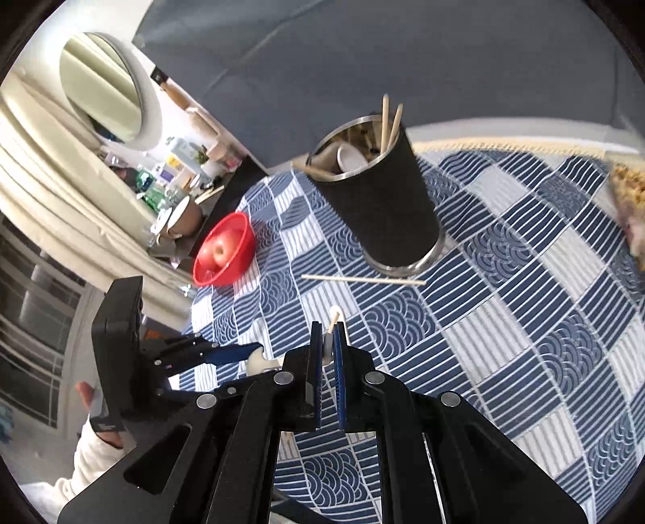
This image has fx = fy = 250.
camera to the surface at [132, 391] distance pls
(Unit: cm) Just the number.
12.2

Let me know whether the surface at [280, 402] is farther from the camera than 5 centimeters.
Yes.

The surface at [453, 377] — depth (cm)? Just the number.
21.0

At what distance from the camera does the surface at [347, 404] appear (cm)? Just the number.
7.0

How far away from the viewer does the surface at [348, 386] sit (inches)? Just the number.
3.0

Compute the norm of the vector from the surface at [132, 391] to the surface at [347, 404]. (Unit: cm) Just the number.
15.9

